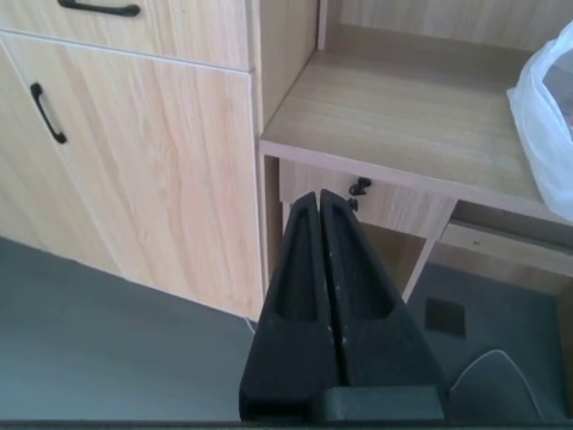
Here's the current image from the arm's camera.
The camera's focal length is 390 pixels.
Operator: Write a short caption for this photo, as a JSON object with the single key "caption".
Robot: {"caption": "A dark gripper in front of pale wooden furniture"}
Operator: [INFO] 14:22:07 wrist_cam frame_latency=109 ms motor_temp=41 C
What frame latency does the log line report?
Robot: The log line reports a frame latency of 109 ms.
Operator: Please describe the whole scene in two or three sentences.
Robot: A dark gripper points into the view from the bottom, in front of pale wooden furniture standing on a grey floor. On the left are a drawer and a door with black handles, and on the right is a wooden surface with a white plastic bag at its edge. Below that surface are a small drawer front, some open space and a thin pale cable.
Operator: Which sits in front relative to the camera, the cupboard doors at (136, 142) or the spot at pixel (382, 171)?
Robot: The spot at pixel (382, 171)
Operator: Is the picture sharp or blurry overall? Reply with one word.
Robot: Blurry
